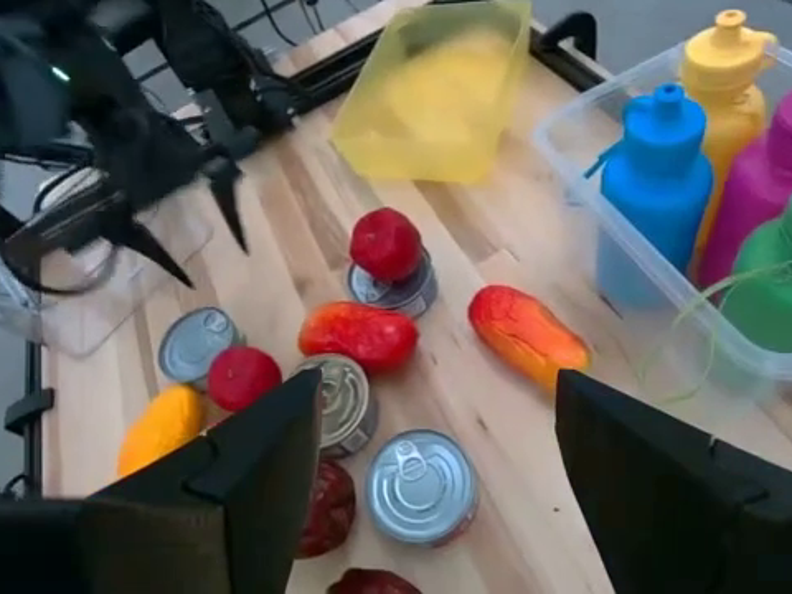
To point right at the blue bottle located at <657, 180>, I need to shift 6.6 inches right and 0.2 inches up.
Depth-wise, along the approach, the can located at <423, 484> lies in front of the fingers by 9.5 inches.
The yellow bottle located at <726, 60> is located 14.5 inches from the end effector's fingertips.
To line up with the wrinkled orange-red mango located at <517, 327>, the gripper must shift right.
The wrinkled orange-red mango located at <517, 327> lies ahead of the gripper tips, along the gripper axis, by 12.0 inches.
The camera depth at the blue bottle located at <657, 180> is 14.1 inches.
